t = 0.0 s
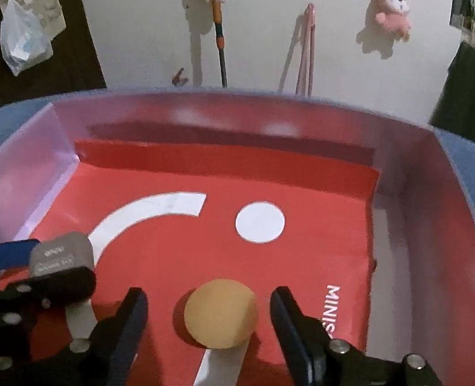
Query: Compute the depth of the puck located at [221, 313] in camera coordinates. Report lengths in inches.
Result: About 5.0 inches from the camera.
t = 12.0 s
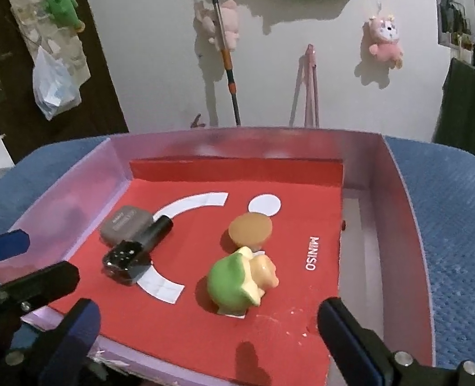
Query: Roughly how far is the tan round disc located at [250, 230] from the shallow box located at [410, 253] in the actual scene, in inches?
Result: It's about 5.1 inches.
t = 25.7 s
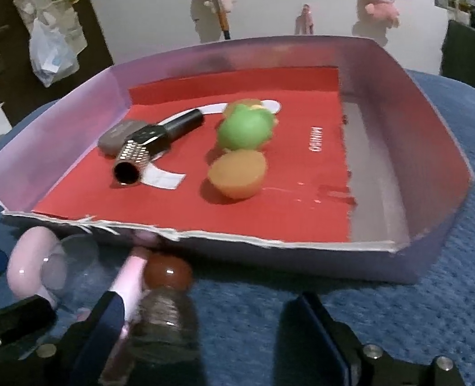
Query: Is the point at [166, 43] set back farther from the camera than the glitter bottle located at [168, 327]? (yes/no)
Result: Yes.
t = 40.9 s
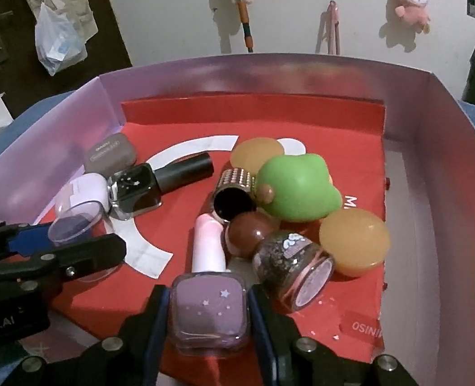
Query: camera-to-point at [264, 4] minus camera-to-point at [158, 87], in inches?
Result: Roughly 31.3 inches farther from the camera.
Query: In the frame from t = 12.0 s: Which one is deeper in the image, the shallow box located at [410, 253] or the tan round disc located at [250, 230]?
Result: The tan round disc, it's more distant.
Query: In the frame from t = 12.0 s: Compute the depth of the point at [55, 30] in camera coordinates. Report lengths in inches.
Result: That's 33.9 inches.
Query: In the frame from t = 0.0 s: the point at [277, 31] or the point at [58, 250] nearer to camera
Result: I'd say the point at [58, 250].
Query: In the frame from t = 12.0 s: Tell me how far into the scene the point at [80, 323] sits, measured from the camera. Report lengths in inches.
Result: 3.2 inches.
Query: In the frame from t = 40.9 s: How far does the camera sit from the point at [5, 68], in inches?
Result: The point at [5, 68] sits about 24.7 inches away.
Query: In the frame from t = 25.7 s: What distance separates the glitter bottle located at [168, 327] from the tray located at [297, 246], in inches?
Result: roughly 2.4 inches
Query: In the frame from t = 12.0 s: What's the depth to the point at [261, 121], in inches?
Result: Roughly 57.2 inches from the viewpoint.
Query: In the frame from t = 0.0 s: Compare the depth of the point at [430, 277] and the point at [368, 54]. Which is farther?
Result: I think the point at [368, 54].
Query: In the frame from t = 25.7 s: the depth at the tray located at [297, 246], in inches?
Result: Estimated at 4.0 inches.
